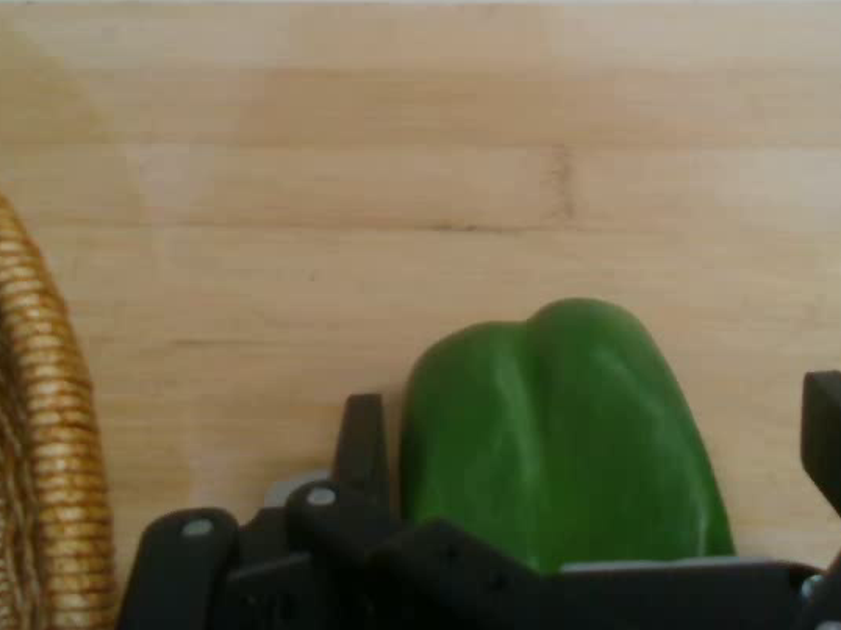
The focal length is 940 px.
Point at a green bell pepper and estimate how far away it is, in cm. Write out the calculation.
Position in the image: (563, 429)
Opposite edges: (401, 450), (692, 423)
Size in the image = √((692 - 401)² + (450 - 423)²) = 292 px
Physical size ≈ 5.6 cm
Distance = focal length · physical size / size in the image = 940 · 5.6 / 292 = 18.0 cm
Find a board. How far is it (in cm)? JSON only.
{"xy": [385, 163], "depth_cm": 26.4}
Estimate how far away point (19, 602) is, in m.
0.222
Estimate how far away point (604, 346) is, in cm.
18.8
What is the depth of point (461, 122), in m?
0.268
